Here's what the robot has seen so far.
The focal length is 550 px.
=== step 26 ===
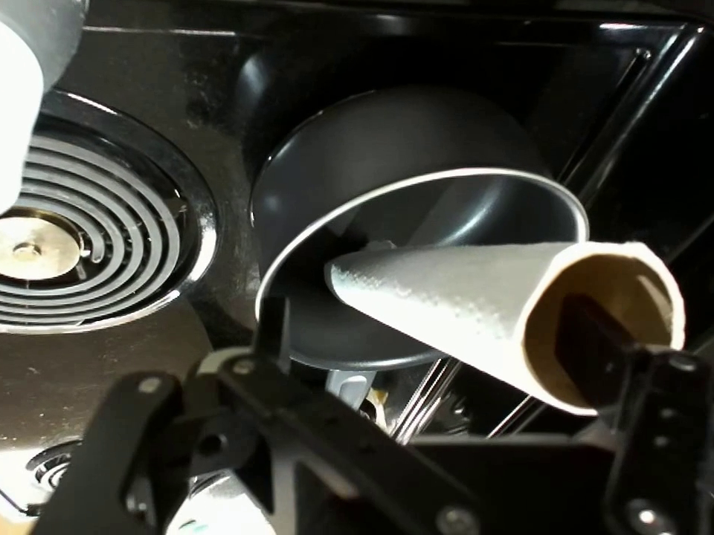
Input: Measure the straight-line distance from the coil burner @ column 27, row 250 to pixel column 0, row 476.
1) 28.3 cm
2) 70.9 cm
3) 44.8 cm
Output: 3)
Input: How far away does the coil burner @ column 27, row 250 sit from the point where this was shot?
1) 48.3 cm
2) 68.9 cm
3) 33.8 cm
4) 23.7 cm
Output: 3)
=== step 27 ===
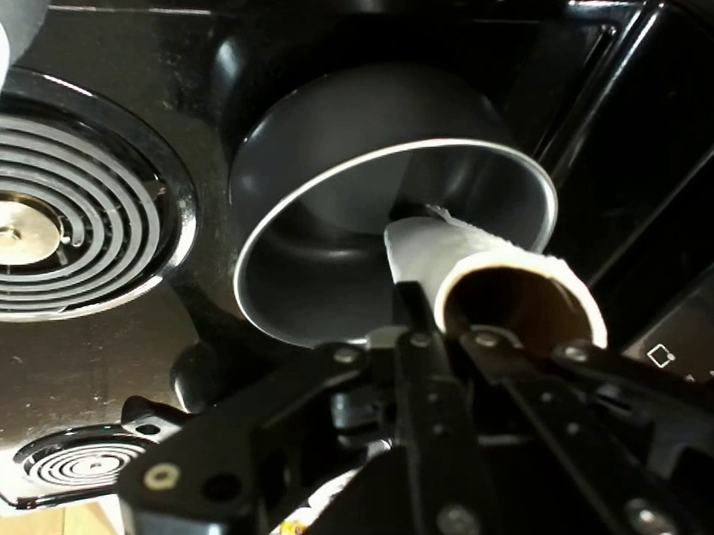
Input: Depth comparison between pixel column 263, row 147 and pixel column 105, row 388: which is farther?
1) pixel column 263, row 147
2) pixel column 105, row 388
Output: 2)
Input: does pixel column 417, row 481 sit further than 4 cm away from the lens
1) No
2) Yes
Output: 2)
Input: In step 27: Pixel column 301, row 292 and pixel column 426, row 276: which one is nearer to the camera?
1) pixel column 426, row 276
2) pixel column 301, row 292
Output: 1)
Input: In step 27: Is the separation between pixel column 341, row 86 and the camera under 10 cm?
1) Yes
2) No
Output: 2)
